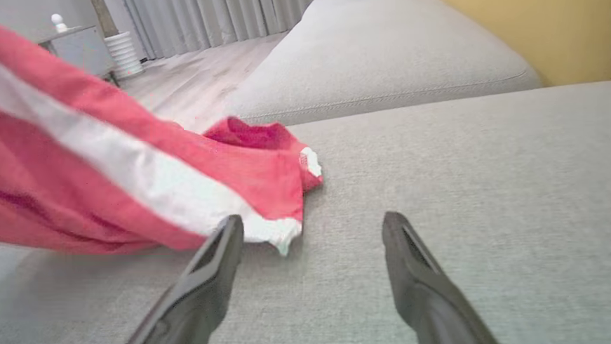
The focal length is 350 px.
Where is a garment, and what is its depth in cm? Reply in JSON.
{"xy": [15, 154], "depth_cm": 20.9}
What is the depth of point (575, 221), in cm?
19.0
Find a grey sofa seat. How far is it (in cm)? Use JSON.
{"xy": [574, 196], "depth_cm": 20.6}
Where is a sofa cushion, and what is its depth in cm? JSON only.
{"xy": [380, 52], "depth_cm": 63.2}
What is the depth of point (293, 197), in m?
0.231
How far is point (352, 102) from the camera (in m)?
0.551
